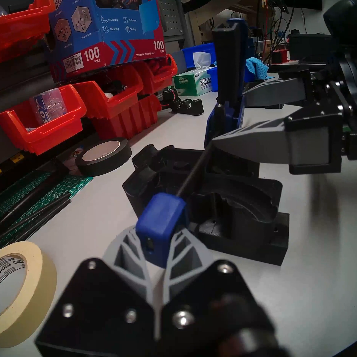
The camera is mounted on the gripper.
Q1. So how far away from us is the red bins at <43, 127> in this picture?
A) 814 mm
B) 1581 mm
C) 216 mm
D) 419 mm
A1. C

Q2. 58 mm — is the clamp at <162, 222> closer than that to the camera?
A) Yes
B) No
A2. B

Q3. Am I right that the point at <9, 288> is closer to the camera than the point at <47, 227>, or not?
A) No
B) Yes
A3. B

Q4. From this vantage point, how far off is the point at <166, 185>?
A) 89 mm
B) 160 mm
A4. B

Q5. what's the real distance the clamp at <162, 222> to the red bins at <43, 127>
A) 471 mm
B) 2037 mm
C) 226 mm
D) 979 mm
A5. C

